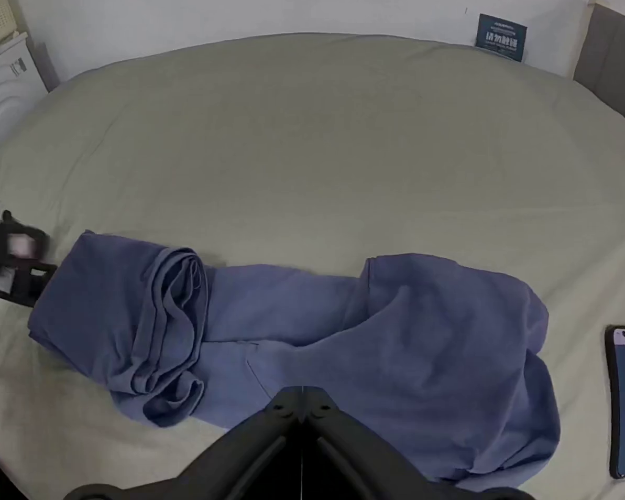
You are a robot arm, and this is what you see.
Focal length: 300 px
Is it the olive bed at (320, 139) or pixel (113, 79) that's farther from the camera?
Pixel (113, 79) lies farther out.
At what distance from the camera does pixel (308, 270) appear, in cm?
Depth: 24.7 cm.
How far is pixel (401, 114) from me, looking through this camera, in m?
Roughly 0.393 m from the viewpoint.
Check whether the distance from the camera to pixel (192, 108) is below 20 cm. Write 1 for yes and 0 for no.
0
